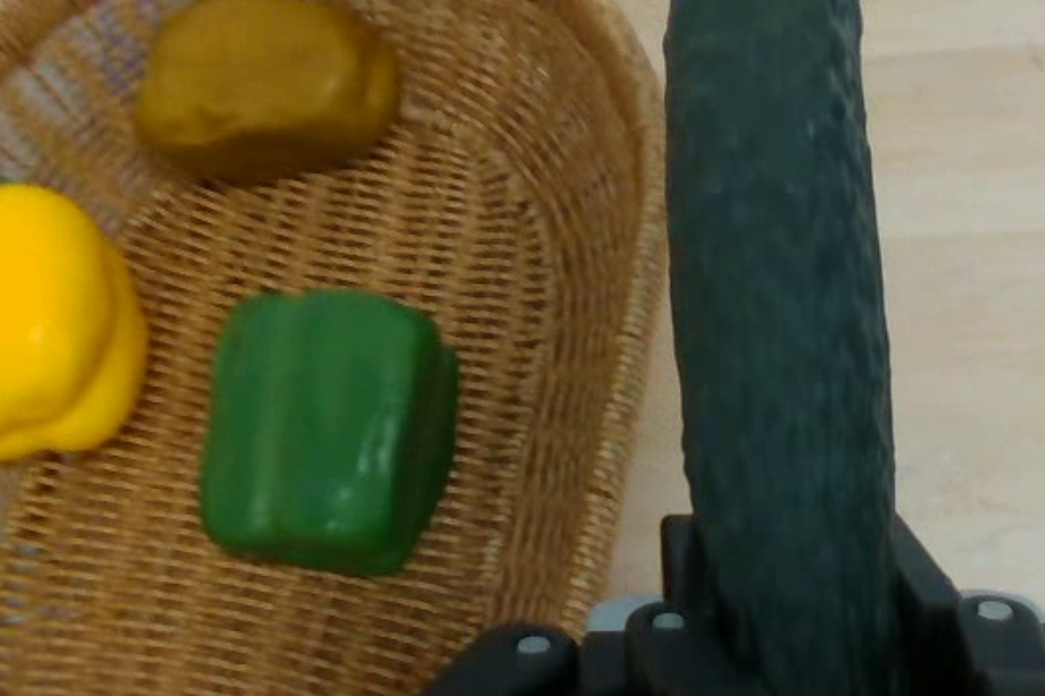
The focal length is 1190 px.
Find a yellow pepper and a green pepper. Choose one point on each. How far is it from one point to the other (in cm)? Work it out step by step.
Yellow pepper: at (32, 328), depth ≈ 34.8 cm
Green pepper: at (328, 436), depth ≈ 32.6 cm
Difference in the image plane ≈ 9.5 cm
Depth difference = 34.8 − 32.6 = 2.2 cm
Total distance = √(difference in the image plane² + depth difference²) = √(9.5² + 2.2²) = 9.8 cm
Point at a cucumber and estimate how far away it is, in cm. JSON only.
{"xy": [781, 349], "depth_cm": 15.2}
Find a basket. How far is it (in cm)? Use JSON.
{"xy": [557, 209], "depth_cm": 40.3}
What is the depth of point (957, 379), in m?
0.37
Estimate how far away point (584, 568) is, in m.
0.29
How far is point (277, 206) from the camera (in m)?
0.42
